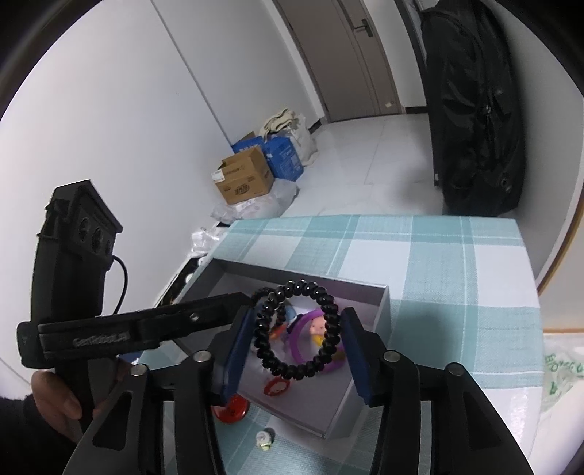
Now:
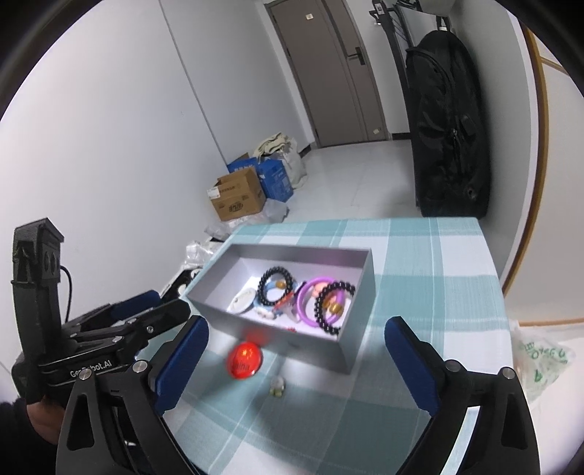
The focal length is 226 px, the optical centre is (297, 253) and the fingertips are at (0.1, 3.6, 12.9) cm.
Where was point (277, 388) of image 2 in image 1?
[263, 443]
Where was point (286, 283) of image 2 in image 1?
[277, 311]
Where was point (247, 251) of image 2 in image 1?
[232, 266]
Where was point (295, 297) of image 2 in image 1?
[288, 333]
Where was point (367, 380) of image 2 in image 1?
[367, 445]
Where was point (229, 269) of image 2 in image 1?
[212, 286]
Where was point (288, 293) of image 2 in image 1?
[280, 325]
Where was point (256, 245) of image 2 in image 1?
[239, 263]
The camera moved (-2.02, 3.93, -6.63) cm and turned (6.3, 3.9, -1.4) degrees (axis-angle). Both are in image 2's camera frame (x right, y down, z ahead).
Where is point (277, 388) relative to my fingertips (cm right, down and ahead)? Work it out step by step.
In image 1: (263, 443)
Lens distortion: too large to triangulate
Estimated depth ≈ 17.3 cm
Right of the camera ≈ -1.8 cm
Down from the camera ≈ 11.9 cm
From the fingertips = (right, down, depth) - fingertips = (-1.8, 11.9, 17.3) - (0.1, 3.6, 12.9) = (-1.9, 8.3, 4.4) cm
Would closing now pinch that exact spot? no
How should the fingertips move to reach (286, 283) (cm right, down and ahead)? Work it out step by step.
In image 1: (277, 311)
Lens distortion: small
Without the rotation = (277, 311) rotated by (-6.3, -3.9, 1.4) degrees = (259, 338)
Disparity in y = 338 - 283 = 55 px
Pixels from centre = 338 - 253 = 85 px
Depth = (focal length · move down - pixels from centre · move ahead) / disparity = (226 · 3.93 - 85 · (-6.63)) / 55 = (888.18 - (-563.55)) / 55 = 1451.73 / 55 = 26.4 cm
Right of the camera = (x - centre x) · depth / focal length = (286 - 297) · 26.4 / 226 = -1.3 cm
Down from the camera = (y - centre y) · depth / focal length = (283 - 253) · 26.4 / 226 = 3.5 cm
From the fingertips = (right, down, depth) - fingertips = (-1.3, 3.5, 26.4) - (0.1, 3.6, 12.9) = (-1.4, -0.1, 13.5) cm
Would closing now pinch that exact spot? no
